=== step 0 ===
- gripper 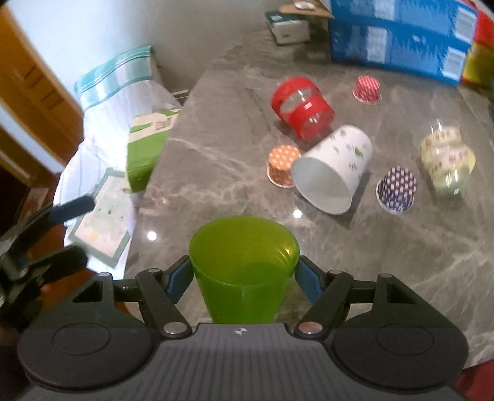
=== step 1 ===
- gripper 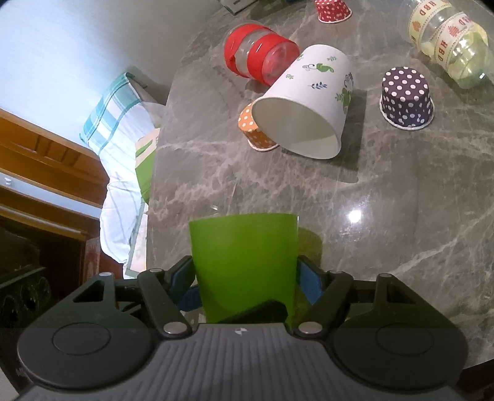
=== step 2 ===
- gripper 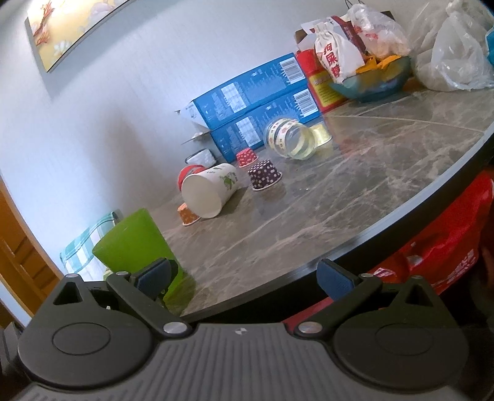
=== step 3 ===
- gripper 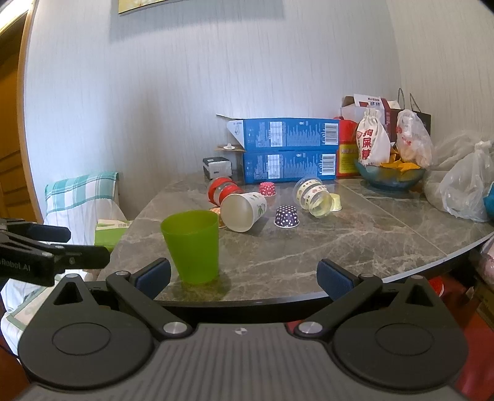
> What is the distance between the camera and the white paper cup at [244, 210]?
approx. 40.6 cm
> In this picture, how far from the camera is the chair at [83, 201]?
approx. 83.0 cm
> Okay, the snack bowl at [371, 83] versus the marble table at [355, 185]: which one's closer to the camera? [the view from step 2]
the marble table
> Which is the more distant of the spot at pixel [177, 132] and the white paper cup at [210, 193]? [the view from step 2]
the spot at pixel [177, 132]
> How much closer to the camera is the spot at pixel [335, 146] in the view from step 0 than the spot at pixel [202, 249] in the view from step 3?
6.5 cm
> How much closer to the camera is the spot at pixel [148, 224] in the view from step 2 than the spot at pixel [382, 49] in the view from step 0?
9.2 cm
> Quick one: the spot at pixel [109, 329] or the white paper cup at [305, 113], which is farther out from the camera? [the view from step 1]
the white paper cup at [305, 113]
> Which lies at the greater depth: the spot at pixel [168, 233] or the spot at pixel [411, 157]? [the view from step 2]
the spot at pixel [168, 233]
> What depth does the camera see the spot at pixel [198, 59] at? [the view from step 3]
approx. 80.4 cm
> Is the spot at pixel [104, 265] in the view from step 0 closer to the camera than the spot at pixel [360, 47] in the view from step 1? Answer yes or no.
no
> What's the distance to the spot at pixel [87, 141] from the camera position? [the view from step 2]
approx. 80.5 cm
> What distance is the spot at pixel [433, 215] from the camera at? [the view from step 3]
approx. 39.5 cm
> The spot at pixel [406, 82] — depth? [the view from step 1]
approx. 11.7 cm
